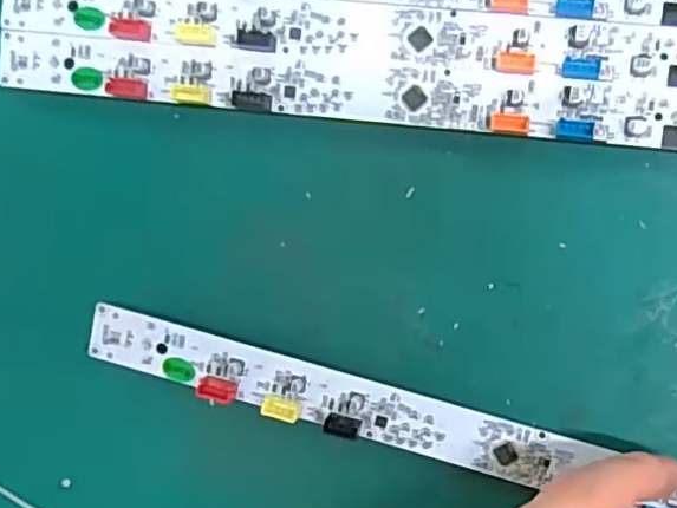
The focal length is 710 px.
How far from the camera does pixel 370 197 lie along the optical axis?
26.9 centimetres

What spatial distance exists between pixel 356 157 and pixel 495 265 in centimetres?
6.5

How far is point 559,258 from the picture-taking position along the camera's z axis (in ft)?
0.829

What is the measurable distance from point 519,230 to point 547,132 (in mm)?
37

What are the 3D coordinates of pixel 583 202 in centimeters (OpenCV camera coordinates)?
(9.0, -1.9, 25.0)

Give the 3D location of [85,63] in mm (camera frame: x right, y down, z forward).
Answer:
(-92, -71, 290)

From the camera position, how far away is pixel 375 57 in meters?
0.262

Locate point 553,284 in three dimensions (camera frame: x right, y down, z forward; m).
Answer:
(0.080, 0.011, 0.253)

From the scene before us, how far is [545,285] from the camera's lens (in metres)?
0.254

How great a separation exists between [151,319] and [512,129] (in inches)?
5.91

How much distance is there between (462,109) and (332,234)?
0.220 feet

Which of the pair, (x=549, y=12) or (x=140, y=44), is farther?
(x=140, y=44)

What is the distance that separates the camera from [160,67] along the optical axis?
0.926 feet

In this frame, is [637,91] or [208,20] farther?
[208,20]

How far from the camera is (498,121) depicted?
24.6cm

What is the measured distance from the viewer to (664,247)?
0.797 feet

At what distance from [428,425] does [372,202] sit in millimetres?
85

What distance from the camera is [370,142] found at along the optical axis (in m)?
0.267

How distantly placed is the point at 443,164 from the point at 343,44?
5.7 centimetres

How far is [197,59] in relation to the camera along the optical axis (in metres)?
0.278
